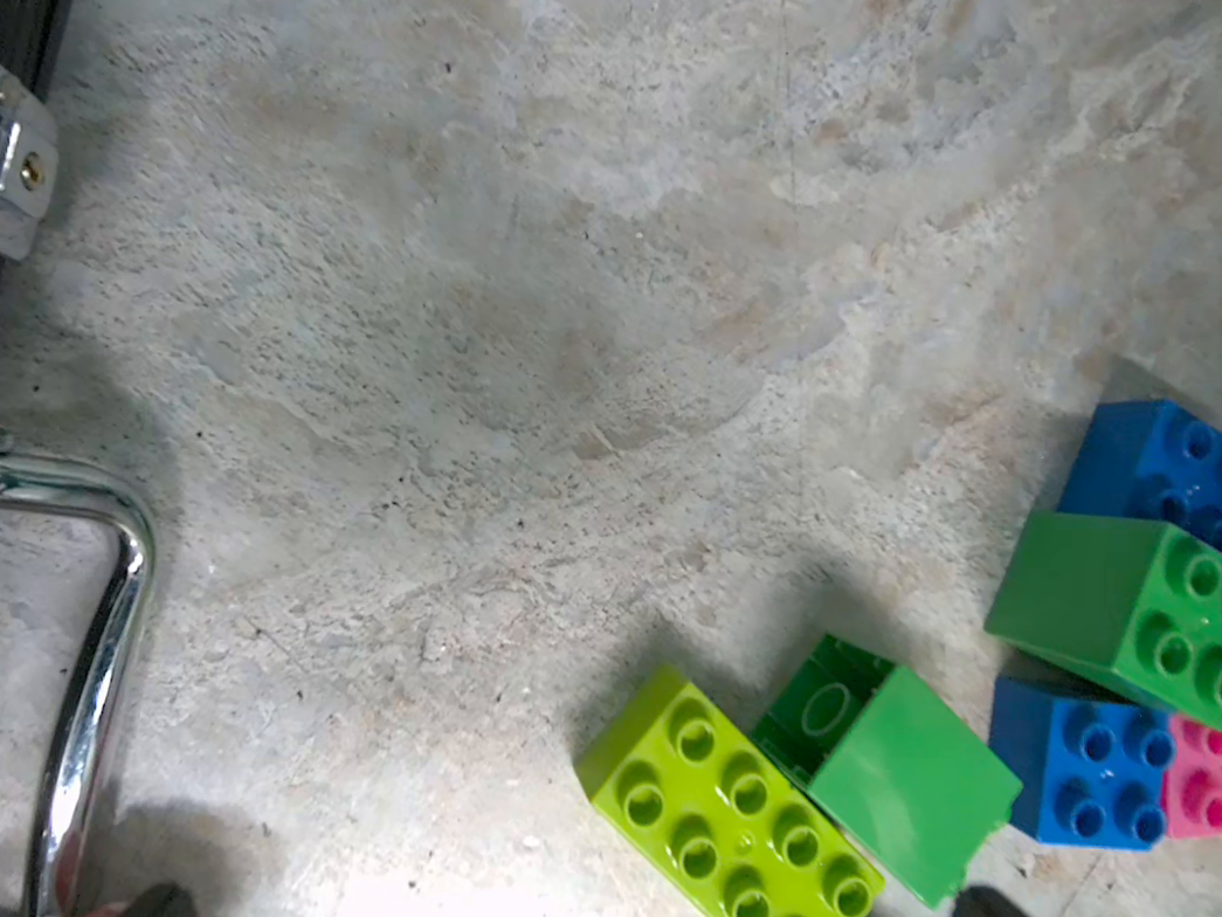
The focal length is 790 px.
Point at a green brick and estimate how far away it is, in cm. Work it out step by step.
Location: (1119, 598)
Opposite edges: (1106, 686), (1174, 527)
Apparent span = sqrt((1174 - 1106)**2 + (686 - 527)**2) = 173 px
Physical span ~ 3.4 cm
Depth = focal length * physical span / apparent span = 790 * 3.4 / 173 = 15.5 cm
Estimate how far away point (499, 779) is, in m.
0.176
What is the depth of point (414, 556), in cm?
17.3
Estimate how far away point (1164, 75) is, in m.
0.207
